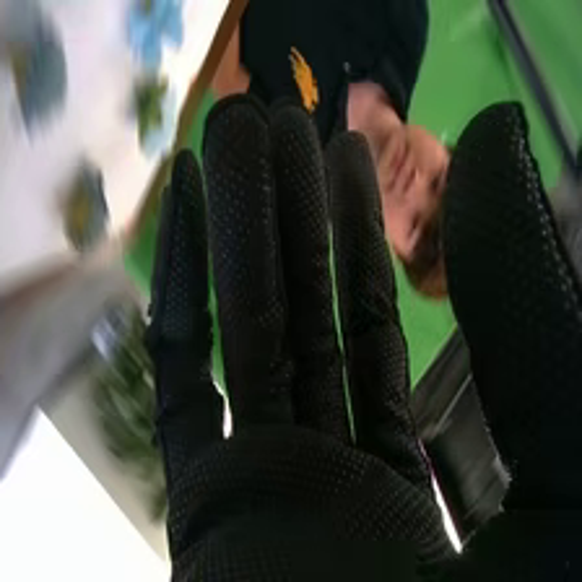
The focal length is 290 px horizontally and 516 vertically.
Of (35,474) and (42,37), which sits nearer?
(42,37)

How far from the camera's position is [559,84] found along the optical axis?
119.2 cm

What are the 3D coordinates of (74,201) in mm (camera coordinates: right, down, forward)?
(-183, -41, 242)

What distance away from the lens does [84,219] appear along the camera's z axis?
0.242 m

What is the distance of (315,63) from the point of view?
1.830 feet

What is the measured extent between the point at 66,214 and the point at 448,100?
1.368 metres

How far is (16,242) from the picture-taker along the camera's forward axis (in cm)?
21.5

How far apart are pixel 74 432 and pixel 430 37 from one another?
2.787 metres

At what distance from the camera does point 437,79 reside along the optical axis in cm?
121.9

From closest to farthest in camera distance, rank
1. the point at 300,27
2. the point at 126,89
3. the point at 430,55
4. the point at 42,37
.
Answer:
the point at 42,37 → the point at 126,89 → the point at 300,27 → the point at 430,55

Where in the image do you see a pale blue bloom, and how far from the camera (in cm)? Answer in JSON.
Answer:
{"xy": [157, 27], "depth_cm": 22.3}

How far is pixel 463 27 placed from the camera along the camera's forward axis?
1.187 metres

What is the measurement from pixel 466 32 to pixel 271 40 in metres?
1.037

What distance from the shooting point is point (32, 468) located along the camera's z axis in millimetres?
2211

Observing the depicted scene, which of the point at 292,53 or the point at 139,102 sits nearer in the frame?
the point at 139,102

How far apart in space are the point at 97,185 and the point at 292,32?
0.410m

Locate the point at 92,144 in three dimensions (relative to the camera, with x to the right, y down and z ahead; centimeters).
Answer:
(-16.4, -6.6, 23.7)

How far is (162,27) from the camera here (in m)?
0.226
